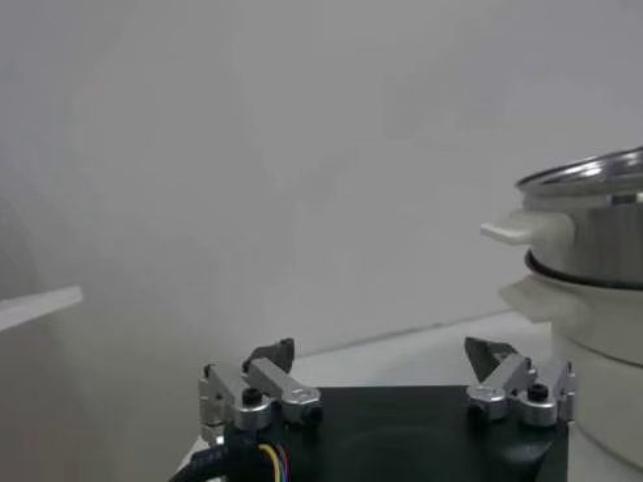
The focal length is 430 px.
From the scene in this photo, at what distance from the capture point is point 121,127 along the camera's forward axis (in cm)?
67.5

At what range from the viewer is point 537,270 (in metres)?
0.339

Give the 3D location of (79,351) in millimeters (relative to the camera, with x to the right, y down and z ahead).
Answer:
(-397, 182, 738)

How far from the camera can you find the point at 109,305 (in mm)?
721

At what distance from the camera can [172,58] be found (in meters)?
0.653

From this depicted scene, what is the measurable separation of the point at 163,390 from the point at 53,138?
43.3cm

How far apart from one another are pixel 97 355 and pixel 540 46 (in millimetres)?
845

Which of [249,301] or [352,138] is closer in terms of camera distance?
[352,138]

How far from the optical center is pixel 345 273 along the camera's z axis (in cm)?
68.0

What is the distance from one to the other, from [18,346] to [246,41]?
0.614 meters

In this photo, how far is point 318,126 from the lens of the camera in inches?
25.57

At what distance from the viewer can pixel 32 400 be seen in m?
0.759

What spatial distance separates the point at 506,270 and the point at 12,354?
81.7 cm

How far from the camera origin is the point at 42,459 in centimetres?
77.5

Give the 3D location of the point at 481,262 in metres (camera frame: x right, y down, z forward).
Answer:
(0.252, 0.034, 0.658)

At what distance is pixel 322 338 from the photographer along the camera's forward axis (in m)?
0.699

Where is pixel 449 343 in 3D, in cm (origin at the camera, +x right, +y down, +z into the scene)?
(18.5, 14.8, 60.5)

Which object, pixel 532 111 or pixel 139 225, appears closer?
pixel 532 111

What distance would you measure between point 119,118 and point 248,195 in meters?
0.222

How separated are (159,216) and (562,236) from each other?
1.910ft
